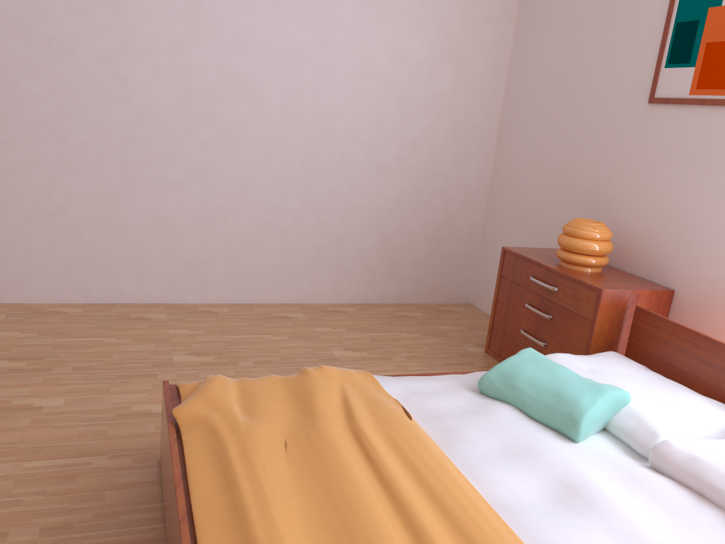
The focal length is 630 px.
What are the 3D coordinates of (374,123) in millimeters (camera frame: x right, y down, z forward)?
(73, -931, 3942)

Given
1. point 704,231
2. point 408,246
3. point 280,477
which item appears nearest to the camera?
point 280,477

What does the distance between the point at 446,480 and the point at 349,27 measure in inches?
115

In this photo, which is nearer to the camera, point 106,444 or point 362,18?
point 106,444

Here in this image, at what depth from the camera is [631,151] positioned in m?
3.12

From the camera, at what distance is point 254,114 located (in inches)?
145

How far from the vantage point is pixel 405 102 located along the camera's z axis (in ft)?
13.0

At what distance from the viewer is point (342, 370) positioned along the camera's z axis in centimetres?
226

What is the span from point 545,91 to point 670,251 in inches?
54.1

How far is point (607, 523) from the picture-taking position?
5.20ft

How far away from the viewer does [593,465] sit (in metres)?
1.86

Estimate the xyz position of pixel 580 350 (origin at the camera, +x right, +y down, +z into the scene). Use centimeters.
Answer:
(99, 36, 285)

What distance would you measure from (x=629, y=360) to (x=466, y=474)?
1186mm

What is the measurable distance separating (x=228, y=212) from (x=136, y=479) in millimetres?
2012

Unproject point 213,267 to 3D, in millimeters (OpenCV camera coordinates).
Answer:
(-912, -28, 3840)

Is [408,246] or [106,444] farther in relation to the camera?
[408,246]

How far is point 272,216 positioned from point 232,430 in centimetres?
225

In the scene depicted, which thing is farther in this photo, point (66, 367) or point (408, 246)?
point (408, 246)

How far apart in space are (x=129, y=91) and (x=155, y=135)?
266mm

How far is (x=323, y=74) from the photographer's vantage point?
3.76 m

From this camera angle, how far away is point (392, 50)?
3.86 m

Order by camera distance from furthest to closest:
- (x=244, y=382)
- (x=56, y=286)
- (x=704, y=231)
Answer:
(x=56, y=286) → (x=704, y=231) → (x=244, y=382)

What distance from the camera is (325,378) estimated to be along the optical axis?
7.10ft
